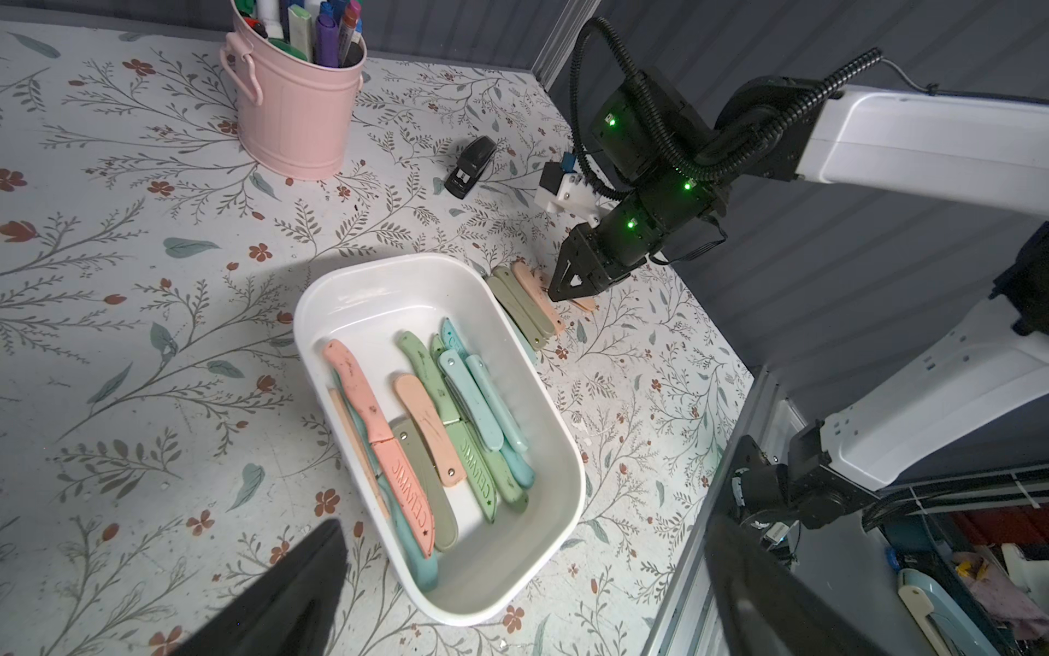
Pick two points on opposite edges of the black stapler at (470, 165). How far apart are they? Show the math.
Real size ≈ 8.9 cm
Edge pixels: (452, 194), (488, 137)
Apparent size = √((488 - 452)² + (194 - 137)²) = 67 px
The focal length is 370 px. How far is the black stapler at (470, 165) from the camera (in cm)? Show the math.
Depth = focal length · real size / apparent size = 370 · 8.9 / 67 = 49.1 cm
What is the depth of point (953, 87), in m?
0.463
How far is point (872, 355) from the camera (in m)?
0.608
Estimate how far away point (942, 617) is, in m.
0.575
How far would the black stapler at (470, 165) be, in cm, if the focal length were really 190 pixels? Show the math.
Depth = focal length · real size / apparent size = 190 · 8.9 / 67 = 25.2 cm
